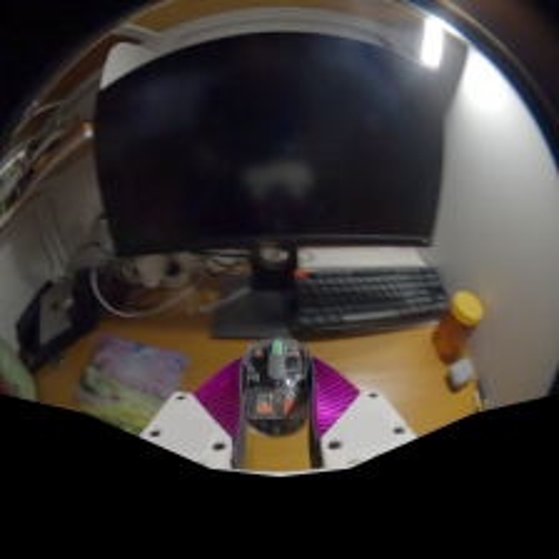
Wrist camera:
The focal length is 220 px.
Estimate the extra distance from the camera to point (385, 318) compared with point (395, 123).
0.164 metres
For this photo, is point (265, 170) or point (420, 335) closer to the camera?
Point (265, 170)
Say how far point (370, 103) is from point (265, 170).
0.177 metres
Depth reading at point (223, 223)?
0.291 metres
